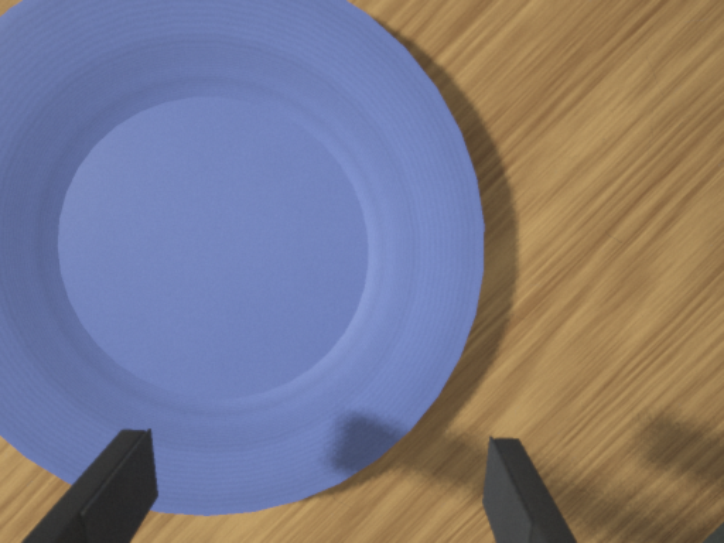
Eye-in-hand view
offset from gripper axis to the plate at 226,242: 4.2 centimeters to the left and 5.6 centimeters up
Gripper-view vertical move to pixel 30,266: Up
claw tip to pixel 525,184 distance: 13.8 centimeters
gripper tip distance to pixel 152,424: 8.6 centimeters
pixel 30,266 side relative to gripper (left/right): Left
depth of the plate: 17.4 centimeters
